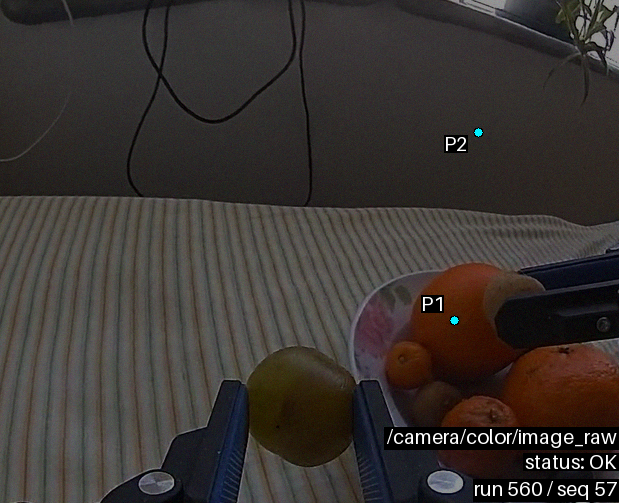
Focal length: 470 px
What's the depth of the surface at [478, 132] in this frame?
23.8 in
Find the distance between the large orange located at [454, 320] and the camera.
8.9 in
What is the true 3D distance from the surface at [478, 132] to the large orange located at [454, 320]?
18.0 in
